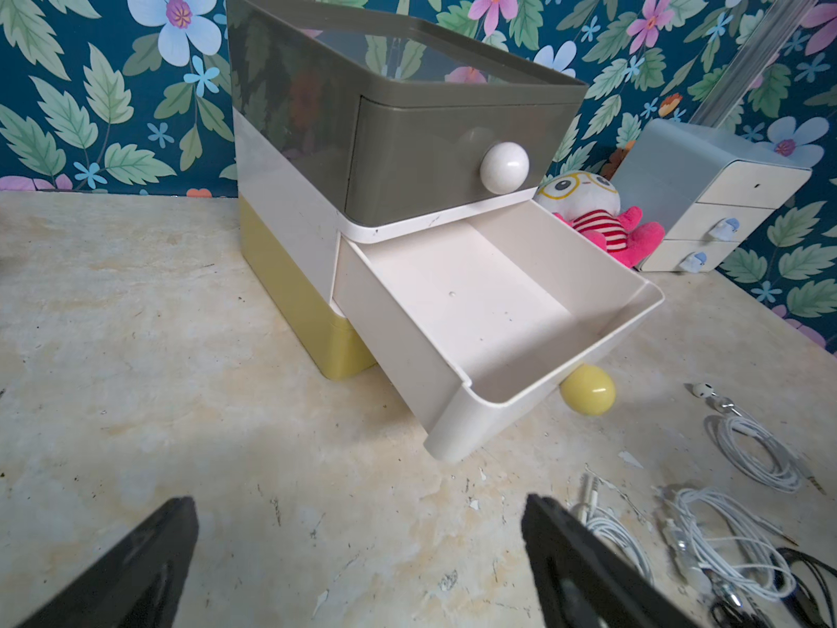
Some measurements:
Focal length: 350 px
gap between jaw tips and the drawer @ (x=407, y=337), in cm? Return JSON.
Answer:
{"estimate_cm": 10.1}
